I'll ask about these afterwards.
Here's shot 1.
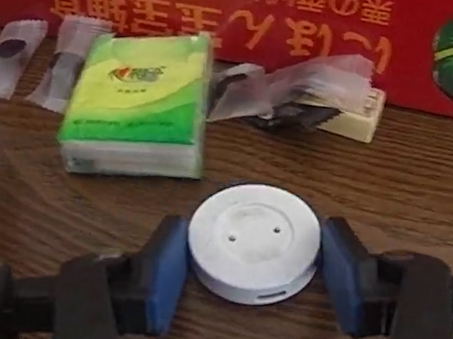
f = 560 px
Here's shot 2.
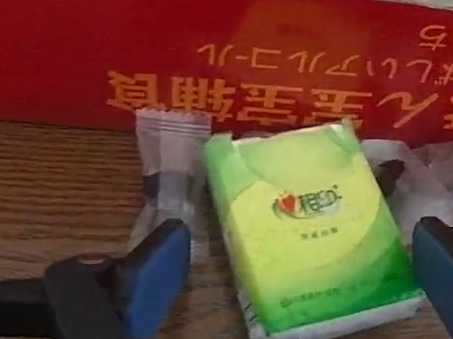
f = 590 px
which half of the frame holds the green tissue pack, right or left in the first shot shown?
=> left
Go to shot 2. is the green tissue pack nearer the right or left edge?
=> right
